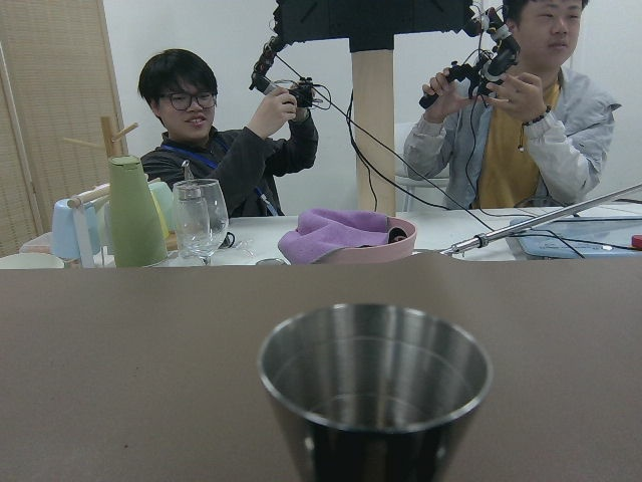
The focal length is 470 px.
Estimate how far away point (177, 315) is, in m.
0.454
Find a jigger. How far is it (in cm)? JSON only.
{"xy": [375, 387], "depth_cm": 22.7}
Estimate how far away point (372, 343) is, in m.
0.229
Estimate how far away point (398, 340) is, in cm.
22.7
